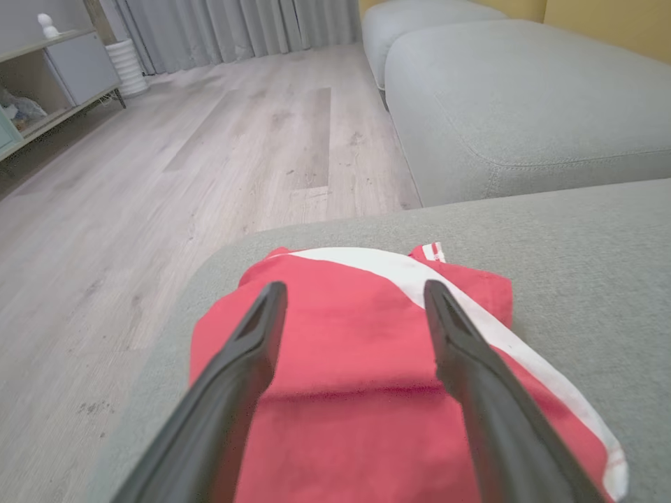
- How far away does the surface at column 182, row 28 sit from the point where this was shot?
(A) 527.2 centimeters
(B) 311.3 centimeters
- B
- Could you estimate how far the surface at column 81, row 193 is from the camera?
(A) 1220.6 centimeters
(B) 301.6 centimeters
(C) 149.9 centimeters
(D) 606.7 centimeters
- C
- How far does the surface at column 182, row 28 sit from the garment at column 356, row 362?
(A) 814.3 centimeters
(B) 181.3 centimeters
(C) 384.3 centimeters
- C
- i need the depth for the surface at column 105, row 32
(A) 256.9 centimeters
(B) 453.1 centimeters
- A
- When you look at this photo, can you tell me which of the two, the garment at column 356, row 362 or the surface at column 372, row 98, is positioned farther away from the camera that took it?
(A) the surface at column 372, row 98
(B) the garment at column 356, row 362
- A
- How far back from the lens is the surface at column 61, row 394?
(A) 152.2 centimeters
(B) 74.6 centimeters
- B
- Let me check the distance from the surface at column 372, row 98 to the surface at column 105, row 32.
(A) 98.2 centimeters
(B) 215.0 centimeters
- B
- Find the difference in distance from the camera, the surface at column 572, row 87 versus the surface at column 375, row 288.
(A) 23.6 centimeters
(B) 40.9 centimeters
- B
